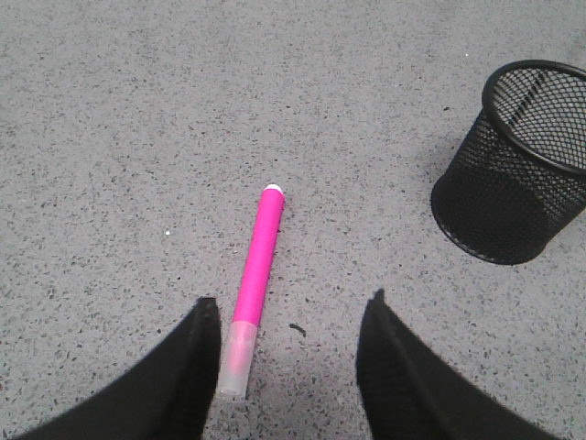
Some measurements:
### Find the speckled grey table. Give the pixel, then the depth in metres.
137,111, 0.34 m

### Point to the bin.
512,173

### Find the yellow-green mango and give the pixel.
No yellow-green mango in view

